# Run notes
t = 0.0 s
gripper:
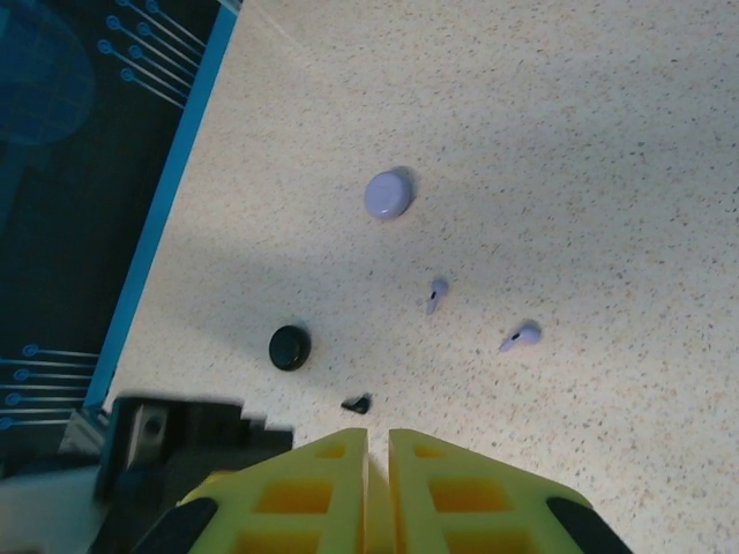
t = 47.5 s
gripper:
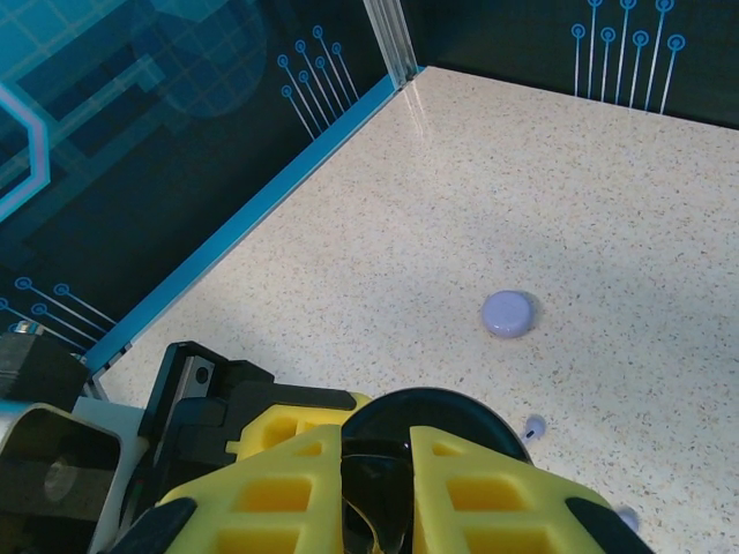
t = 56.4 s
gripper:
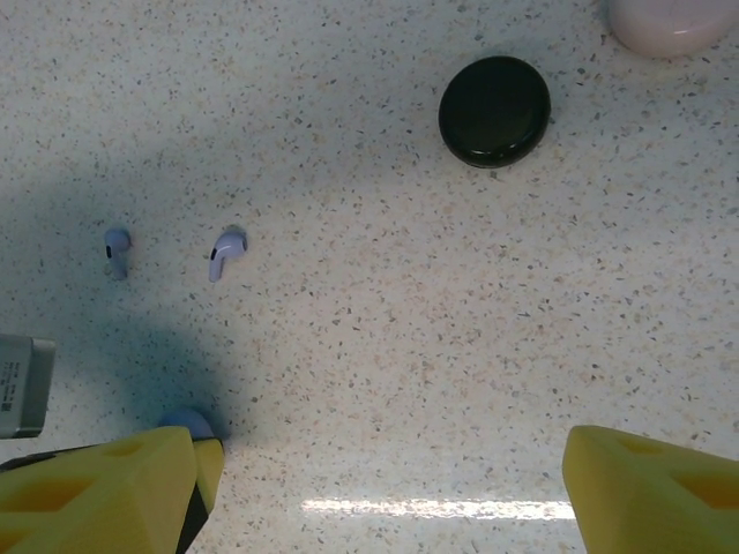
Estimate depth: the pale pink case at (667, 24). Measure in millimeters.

175mm.

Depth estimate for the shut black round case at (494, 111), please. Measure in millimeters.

198mm.

